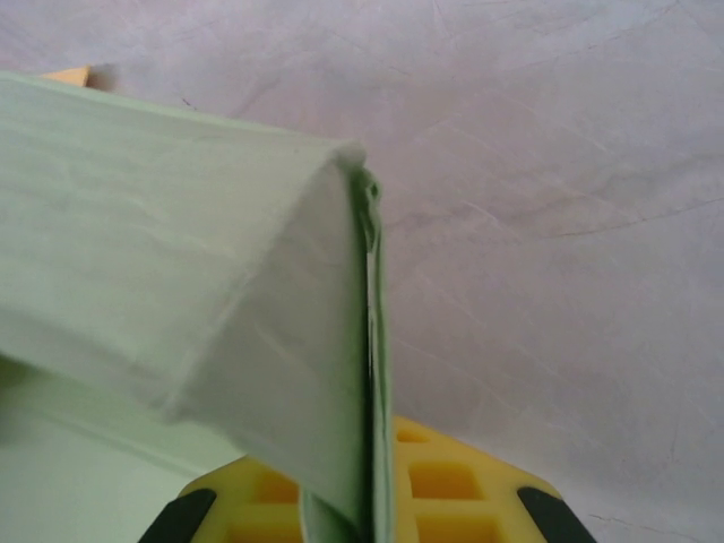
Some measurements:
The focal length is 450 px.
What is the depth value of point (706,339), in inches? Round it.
5 in
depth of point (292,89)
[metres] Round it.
0.24 m
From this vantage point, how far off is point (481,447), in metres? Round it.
0.15 m
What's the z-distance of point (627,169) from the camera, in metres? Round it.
0.15 m
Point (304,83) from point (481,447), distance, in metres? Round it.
0.19 m
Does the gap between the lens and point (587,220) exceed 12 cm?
Yes
